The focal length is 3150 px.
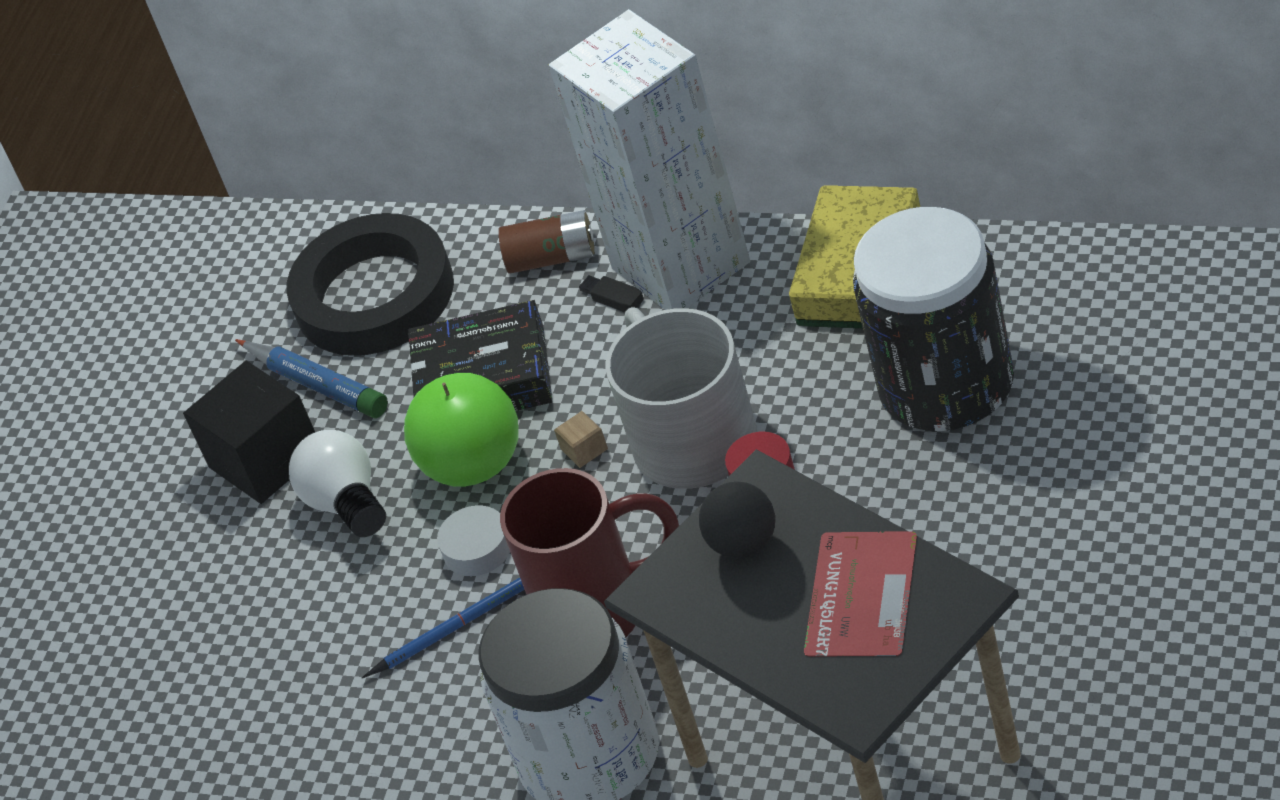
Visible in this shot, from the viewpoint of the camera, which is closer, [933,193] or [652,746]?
[652,746]

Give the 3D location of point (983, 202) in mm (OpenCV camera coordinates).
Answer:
(275, -158, 2518)

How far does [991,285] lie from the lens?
193.7cm

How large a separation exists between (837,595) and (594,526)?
202 mm

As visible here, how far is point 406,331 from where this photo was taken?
7.065 feet

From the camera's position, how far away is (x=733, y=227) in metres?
2.11

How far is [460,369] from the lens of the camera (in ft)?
6.86

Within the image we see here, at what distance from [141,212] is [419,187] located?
40.9 cm

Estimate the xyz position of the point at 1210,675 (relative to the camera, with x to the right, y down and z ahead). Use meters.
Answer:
(0.332, 0.160, 1.831)

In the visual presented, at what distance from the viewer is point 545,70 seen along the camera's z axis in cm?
252.9

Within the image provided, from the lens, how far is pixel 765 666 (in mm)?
1708

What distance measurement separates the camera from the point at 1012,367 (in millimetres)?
2007

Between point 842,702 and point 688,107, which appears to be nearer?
point 842,702

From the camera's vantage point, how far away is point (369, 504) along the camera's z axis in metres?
2.02

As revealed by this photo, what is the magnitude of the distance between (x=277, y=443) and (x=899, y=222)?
0.44 meters

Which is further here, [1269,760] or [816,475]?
[816,475]

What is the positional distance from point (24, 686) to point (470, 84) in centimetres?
74.4
